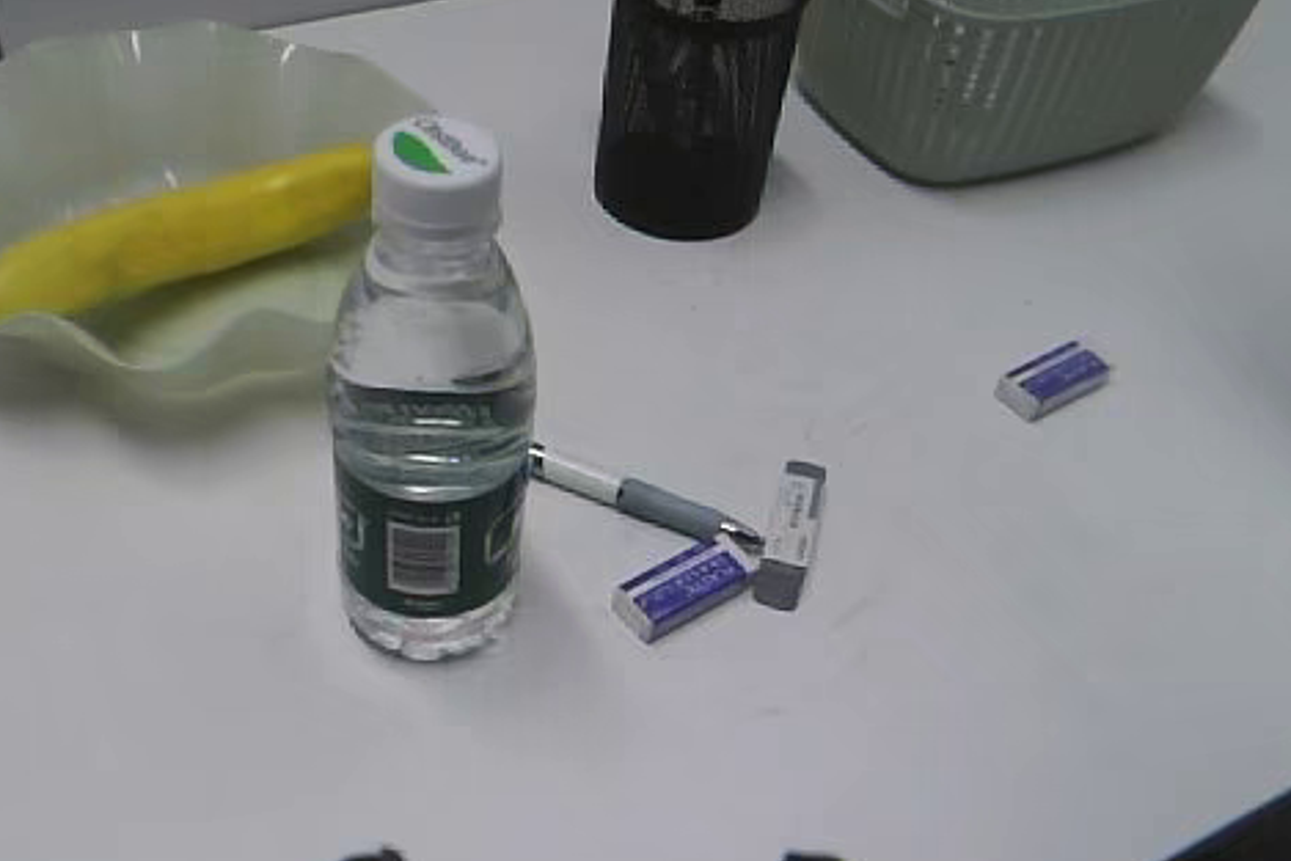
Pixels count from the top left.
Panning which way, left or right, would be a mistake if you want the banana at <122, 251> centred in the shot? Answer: right
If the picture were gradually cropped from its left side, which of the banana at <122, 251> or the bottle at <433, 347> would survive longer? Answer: the bottle
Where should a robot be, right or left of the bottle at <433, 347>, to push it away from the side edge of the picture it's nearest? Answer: left
